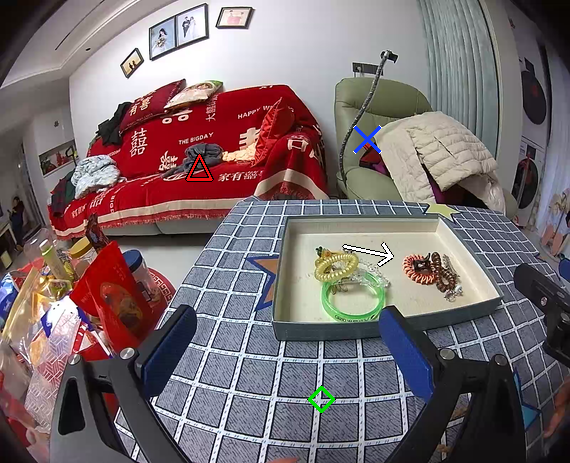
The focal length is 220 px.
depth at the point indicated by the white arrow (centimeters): 31.1
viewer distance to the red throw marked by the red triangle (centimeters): 119.5
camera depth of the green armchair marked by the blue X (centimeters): 107.7
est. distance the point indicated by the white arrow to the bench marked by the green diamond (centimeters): 23.2
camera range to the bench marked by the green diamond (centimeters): 15.8
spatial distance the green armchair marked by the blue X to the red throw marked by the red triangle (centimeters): 99.5
